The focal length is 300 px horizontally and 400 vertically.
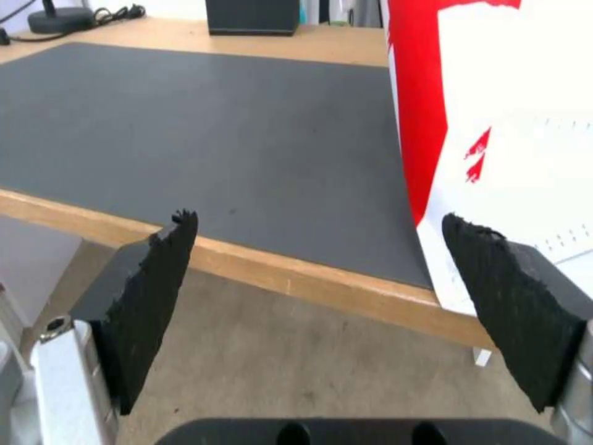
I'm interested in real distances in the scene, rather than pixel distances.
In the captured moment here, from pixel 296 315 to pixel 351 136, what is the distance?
961 mm

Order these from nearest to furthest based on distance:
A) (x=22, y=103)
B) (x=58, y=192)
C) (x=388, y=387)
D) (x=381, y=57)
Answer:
(x=58, y=192)
(x=22, y=103)
(x=381, y=57)
(x=388, y=387)

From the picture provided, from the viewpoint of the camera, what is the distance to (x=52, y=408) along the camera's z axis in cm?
6.1

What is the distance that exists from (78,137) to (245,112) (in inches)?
8.70

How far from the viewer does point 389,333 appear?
1.21 m

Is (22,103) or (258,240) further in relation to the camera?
(22,103)

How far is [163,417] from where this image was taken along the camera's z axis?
1.01 metres

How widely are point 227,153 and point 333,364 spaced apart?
0.92 meters

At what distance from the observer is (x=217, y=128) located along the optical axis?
40.6cm

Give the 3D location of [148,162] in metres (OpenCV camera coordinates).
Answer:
(-0.175, -0.053, 0.353)

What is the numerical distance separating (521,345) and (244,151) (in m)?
0.32

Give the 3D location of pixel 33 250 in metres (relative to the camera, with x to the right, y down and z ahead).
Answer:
(-1.063, 0.081, 1.201)

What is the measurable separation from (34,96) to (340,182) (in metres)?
0.51

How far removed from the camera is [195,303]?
1.31m

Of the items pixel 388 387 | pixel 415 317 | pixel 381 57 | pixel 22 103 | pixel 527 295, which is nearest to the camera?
pixel 527 295

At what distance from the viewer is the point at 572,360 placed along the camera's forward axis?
0.261 feet

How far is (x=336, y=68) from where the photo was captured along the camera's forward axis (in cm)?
55.1

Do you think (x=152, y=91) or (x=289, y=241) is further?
(x=152, y=91)

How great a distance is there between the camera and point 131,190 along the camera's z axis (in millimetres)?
318

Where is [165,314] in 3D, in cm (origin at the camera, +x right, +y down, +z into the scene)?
(-4.6, 2.4, 10.5)

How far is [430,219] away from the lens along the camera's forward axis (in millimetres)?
223

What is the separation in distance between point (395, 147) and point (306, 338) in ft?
3.06
